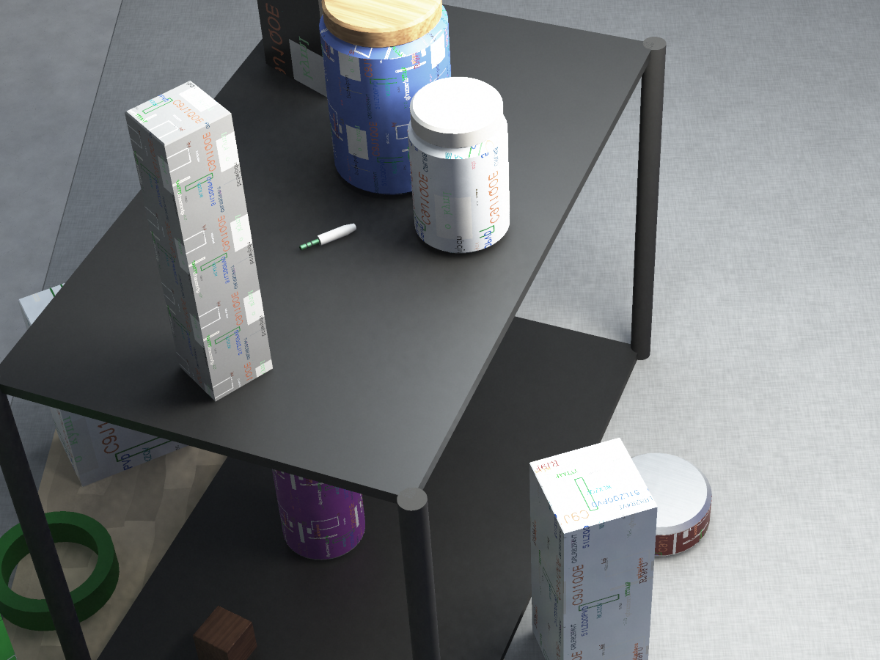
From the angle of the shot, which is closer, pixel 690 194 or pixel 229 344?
pixel 229 344

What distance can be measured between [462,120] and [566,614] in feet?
1.182

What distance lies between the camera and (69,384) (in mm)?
1067

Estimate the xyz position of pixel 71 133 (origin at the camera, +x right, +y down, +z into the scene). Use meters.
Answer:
(-0.660, -0.352, 3.092)

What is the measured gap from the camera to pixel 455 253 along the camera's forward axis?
1.138 m

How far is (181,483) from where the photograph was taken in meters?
1.441

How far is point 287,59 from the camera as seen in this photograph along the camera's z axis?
127.7 centimetres

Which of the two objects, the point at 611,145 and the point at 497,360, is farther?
the point at 611,145

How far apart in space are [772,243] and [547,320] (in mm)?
235

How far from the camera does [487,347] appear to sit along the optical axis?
1073 mm

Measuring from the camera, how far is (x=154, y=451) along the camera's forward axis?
4.778 ft

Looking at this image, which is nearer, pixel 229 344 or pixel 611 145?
pixel 229 344

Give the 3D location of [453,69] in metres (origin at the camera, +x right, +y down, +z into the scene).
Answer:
(0.010, -0.194, 1.287)

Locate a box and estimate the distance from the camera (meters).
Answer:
[592,554], 1.163 meters

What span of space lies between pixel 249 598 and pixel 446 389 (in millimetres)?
372

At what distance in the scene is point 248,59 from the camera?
130.8 centimetres

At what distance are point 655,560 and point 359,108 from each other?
1.500 ft

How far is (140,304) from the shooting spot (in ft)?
3.663
